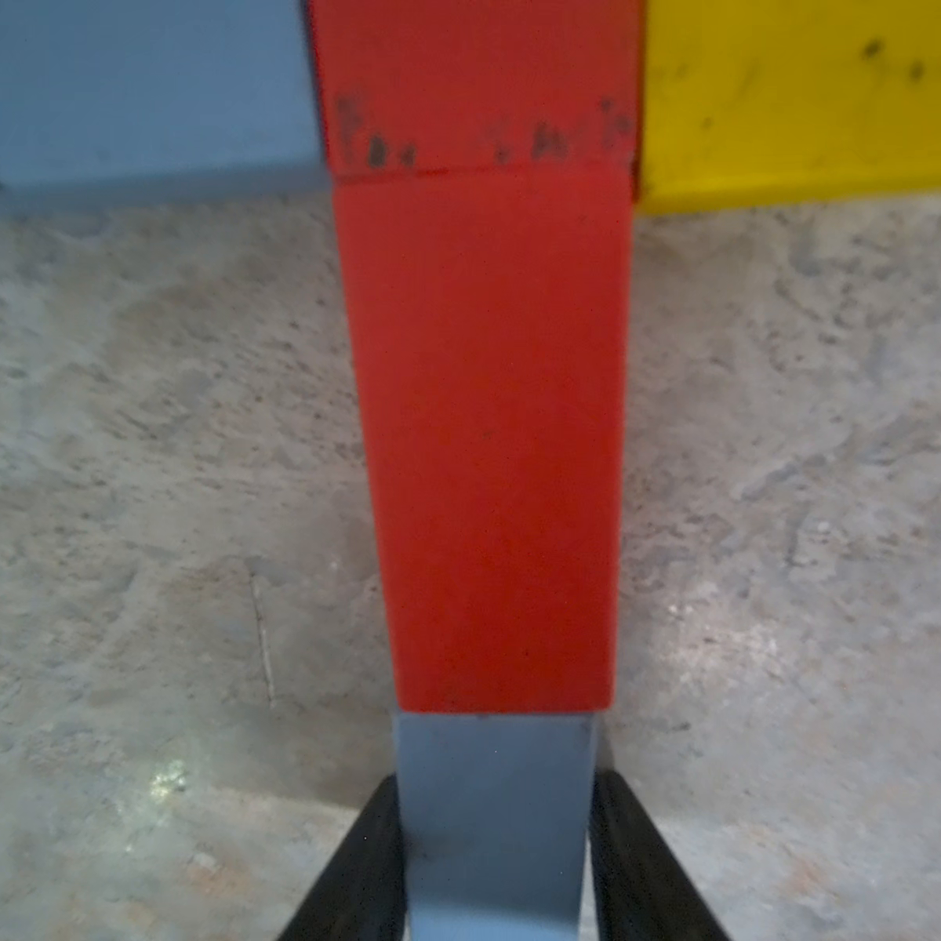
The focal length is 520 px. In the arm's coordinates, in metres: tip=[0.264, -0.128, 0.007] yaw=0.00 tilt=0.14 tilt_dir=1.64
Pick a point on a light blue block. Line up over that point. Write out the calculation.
Light blue block: pixel (497, 775)
Where the gripper would land: (505, 790)
Offset right in the picture: about -0.001 m
Offset up in the picture: about 0.017 m
Picture right, in the arm's axes = (cos(yaw), sin(yaw)) = (cos(0.00), sin(0.00)) = (1.000, 0.000)
Picture up, in the arm's axes = (-sin(yaw), cos(yaw)) = (0.000, 1.000)
Move = offset right * picture right + offset up * picture up = -0.001 * (1.000, 0.000) + 0.017 * (0.000, 1.000) = (-0.001, 0.017) m
New position = tip + move = (0.264, -0.128) + (-0.001, 0.017) = (0.263, -0.111) m
Distance to move = sqrt((-0.001)^2 + 0.017^2) = 0.017 m
Lined up already (within 0.02 m)? 0.017 < 0.02, so yes
